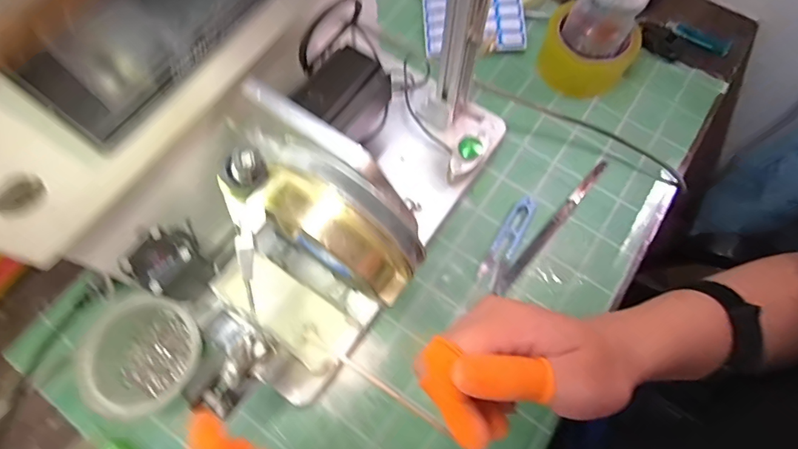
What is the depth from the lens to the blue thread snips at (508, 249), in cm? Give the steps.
Opposite edges: (528, 196), (486, 286)
True size across the view ≈ 10.0 cm
Size in pixels = √((528 − 486)² + (286 − 196)²) = 99 px
Focal length ≈ 440 px
Distance from the camera = focal length × true size ÷ size in pixels = 440 × 10.0 ÷ 99 = 44.4 cm
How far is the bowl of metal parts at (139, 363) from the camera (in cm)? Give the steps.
Opposite edges: (139, 290), (139, 418)
True size across the view ≈ 11.3 cm
Size in pixels = 418 − 290 = 128 px
Distance from the camera = focal length × true size ÷ size in pixels = 440 × 11.3 ÷ 128 = 38.8 cm
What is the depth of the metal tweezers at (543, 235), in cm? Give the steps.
Opposite edges: (607, 163), (494, 293)
True size across the view ≈ 17.6 cm
Size in pixels = √((607 − 494)² + (293 − 163)²) = 172 px
Distance from the camera = focal length × true size ÷ size in pixels = 440 × 17.6 ÷ 172 = 45.0 cm
